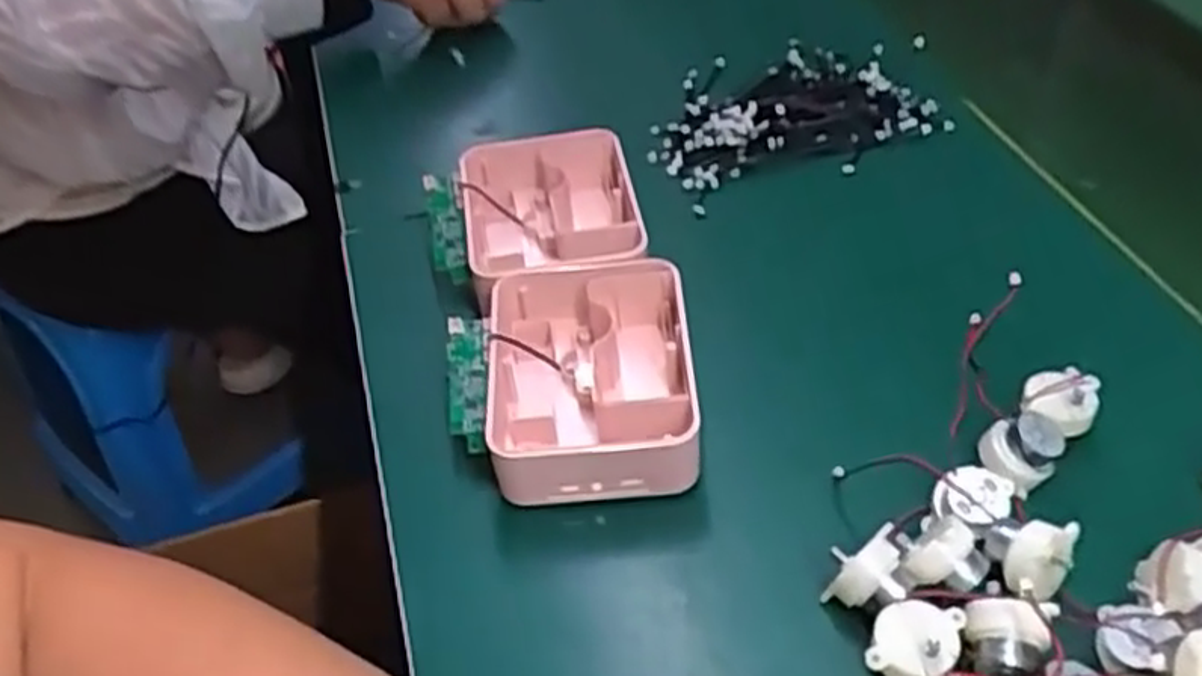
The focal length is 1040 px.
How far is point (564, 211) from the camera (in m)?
0.596
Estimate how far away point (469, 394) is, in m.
0.518
